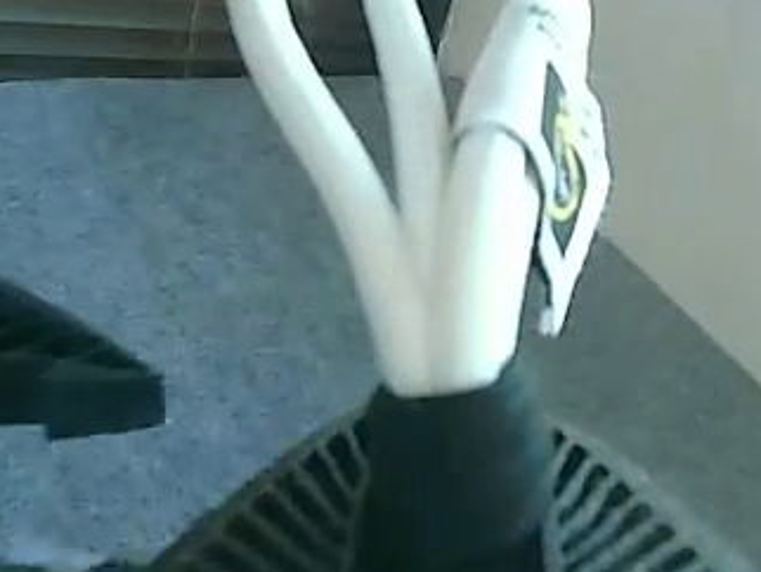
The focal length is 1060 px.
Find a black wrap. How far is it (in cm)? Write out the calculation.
Location: (454, 504)
Opposite edges: (362, 534), (539, 539)
Apparent size = √((539 − 362)² + (539 − 534)²) = 177 px
Real size ≈ 1.7 cm
Distance = focal length × real size ÷ apparent size = 1060 × 1.7 ÷ 177 = 10.2 cm
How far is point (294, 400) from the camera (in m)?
0.504
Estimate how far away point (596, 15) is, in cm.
71.3
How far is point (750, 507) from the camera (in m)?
0.537
